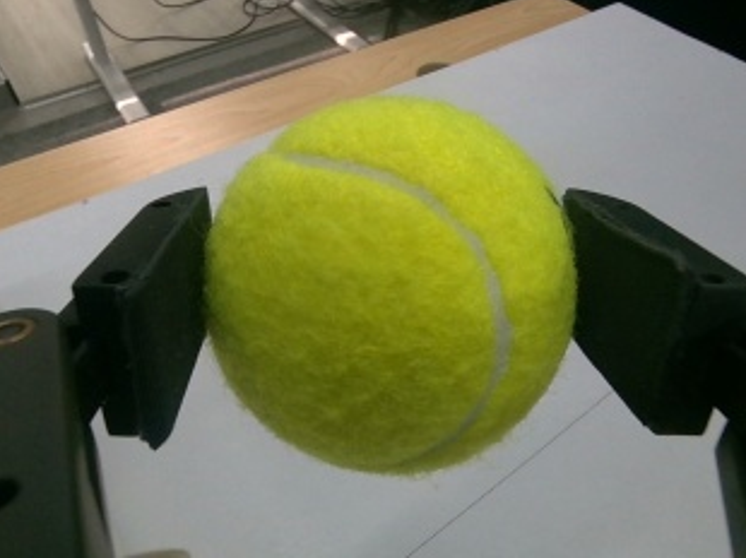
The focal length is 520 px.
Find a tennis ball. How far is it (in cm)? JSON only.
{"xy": [391, 263], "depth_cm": 7.9}
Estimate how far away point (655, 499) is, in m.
0.240
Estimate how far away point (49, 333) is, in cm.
7.1
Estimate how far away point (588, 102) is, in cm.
45.4
